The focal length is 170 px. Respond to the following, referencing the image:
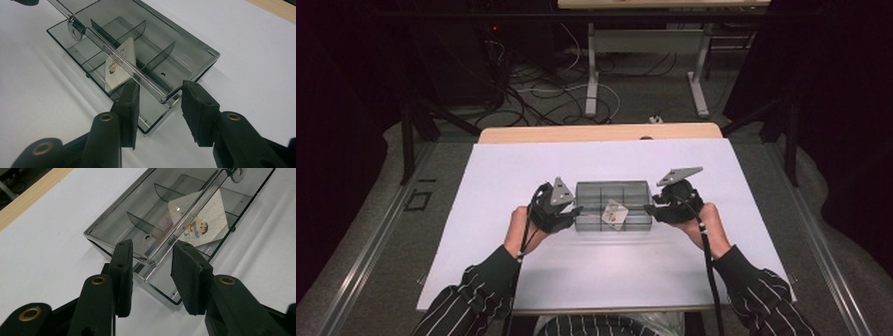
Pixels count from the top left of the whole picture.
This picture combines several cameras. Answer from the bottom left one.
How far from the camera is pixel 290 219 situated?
20.6 centimetres

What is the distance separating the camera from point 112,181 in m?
0.301

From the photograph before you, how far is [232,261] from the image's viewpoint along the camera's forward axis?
0.635ft

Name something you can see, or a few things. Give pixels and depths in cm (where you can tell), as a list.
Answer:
- small white card (206,220): 19.4 cm
- clear hinged lid (194,209)

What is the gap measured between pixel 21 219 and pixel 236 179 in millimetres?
339

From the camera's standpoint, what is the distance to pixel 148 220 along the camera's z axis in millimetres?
241

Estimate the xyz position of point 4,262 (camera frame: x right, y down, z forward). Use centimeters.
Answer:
(-22.2, 1.7, 25.4)

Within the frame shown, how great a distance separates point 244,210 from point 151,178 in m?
0.121

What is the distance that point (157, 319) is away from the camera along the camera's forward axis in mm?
177

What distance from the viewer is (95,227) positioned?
192 millimetres

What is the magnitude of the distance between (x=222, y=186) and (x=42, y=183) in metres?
0.373

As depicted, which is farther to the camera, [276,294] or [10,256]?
[10,256]

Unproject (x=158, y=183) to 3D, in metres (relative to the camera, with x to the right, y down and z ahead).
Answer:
(0.015, -0.098, 0.247)

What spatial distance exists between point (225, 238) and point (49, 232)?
9.96 inches

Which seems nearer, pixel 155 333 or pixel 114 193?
pixel 155 333

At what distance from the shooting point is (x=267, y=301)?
16.8 centimetres

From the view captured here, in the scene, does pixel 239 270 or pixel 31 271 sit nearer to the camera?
pixel 239 270

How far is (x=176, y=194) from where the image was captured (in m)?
0.226
